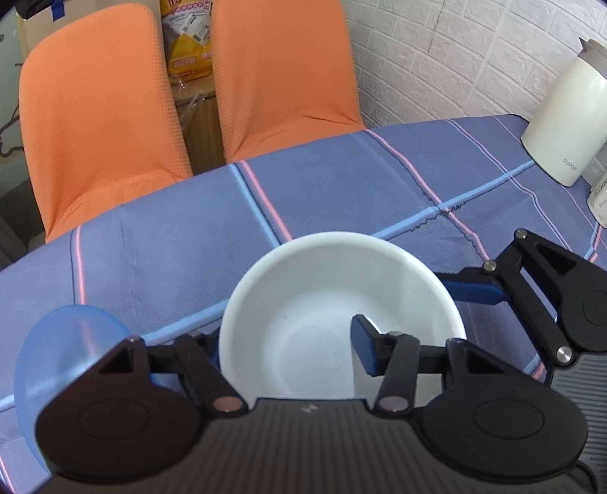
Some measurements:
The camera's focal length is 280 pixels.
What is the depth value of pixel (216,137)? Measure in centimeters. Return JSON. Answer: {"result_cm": 79.2}
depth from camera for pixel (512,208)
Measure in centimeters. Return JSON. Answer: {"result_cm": 25.3}
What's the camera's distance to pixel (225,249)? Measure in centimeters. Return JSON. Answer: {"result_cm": 18.1}
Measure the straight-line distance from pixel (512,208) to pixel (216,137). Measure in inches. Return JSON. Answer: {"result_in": 32.0}
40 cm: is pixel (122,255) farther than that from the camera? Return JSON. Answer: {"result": false}
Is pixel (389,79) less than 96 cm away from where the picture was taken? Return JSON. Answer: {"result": true}
